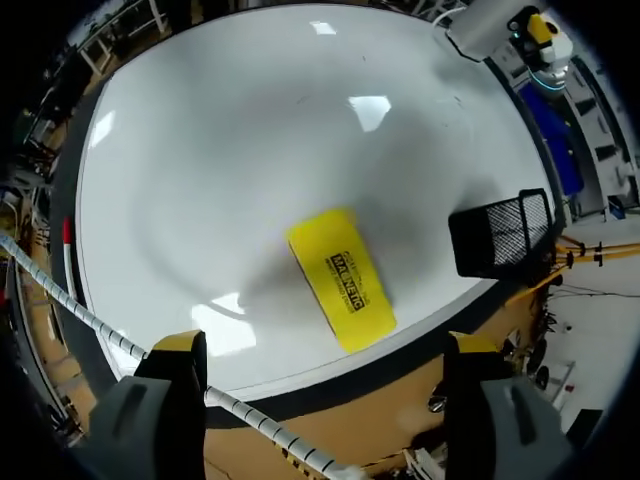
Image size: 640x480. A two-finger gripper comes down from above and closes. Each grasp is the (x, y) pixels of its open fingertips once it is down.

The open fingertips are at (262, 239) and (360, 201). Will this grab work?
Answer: No

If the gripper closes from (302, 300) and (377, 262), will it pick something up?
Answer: Yes

